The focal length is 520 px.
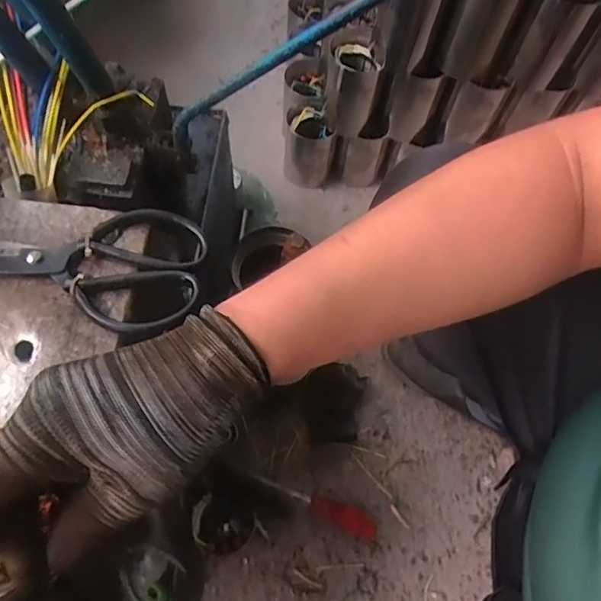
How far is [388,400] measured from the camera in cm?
82.1

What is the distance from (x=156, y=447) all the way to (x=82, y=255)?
0.661 feet

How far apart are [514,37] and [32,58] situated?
0.626 metres

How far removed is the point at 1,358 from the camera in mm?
356

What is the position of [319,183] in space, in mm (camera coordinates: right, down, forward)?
(36, -218, 974)

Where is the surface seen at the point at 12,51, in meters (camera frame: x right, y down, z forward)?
(-0.256, -0.221, 0.466)

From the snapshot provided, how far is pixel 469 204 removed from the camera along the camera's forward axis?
301mm

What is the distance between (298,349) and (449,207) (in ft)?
0.393

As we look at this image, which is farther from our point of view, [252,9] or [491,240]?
[252,9]

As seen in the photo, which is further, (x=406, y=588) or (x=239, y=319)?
(x=406, y=588)

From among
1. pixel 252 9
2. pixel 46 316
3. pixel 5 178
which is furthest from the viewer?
pixel 252 9

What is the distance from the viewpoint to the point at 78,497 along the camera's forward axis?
0.245m

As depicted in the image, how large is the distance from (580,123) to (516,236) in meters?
0.075

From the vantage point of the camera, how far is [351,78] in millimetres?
778

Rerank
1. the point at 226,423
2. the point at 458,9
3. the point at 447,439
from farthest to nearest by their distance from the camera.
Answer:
1. the point at 447,439
2. the point at 458,9
3. the point at 226,423

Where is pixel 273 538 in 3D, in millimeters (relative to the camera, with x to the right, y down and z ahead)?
(-38, 332, 730)

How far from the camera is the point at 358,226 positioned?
0.311 metres

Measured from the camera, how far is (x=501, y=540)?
1.407 ft

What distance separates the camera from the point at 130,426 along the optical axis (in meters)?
0.235

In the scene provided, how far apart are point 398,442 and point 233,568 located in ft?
0.954

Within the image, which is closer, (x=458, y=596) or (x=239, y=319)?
(x=239, y=319)

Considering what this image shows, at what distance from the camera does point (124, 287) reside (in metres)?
0.381

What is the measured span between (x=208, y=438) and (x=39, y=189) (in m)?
0.358
